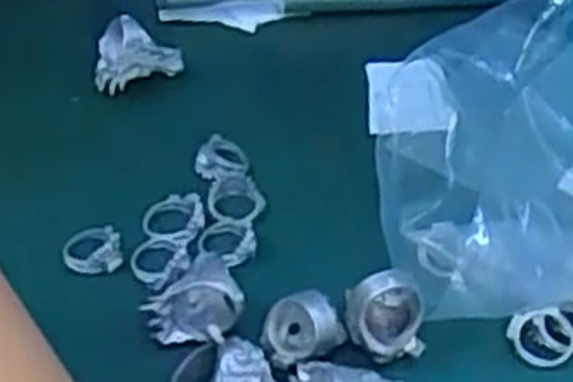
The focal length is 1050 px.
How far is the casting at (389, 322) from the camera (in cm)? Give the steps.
Edges: (384, 269), (384, 363)
Physical size ~ 3.3 cm
Size in pixels = 363 - 269 = 94 px
Distance from the camera = focal length * physical size / size in pixels = 1050 * 3.3 / 94 = 36.9 cm
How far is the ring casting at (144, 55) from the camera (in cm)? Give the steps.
Edges: (95, 65), (185, 65)
Physical size ~ 3.9 cm
Size in pixels = 185 - 95 = 90 px
Distance from the camera = focal length * physical size / size in pixels = 1050 * 3.9 / 90 = 45.5 cm
